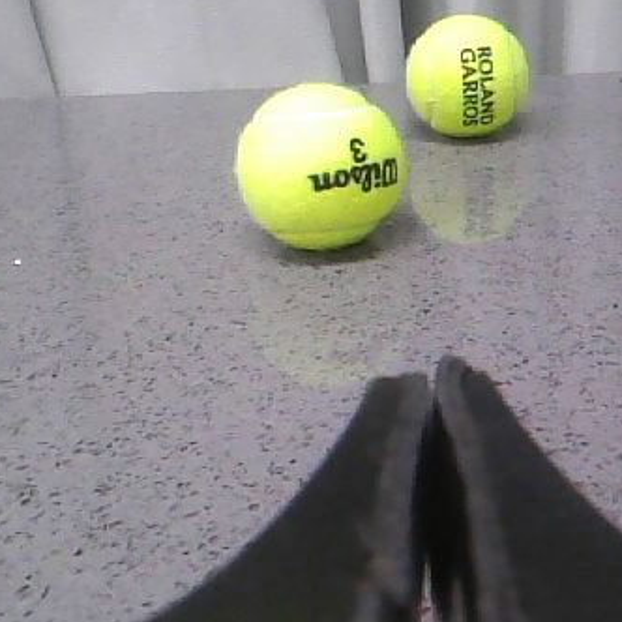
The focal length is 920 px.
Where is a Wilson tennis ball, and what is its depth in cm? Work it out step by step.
Pixel: (321, 158)
Edge pixels: (257, 109), (379, 220)
Apparent size = √((379 - 257)² + (220 - 109)²) = 165 px
True size ≈ 6.5 cm
Distance = focal length · true size / apparent size = 920 · 6.5 / 165 = 36.2 cm
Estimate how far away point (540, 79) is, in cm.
63.5
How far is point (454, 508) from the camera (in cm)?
9.2
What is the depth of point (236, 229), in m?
0.407
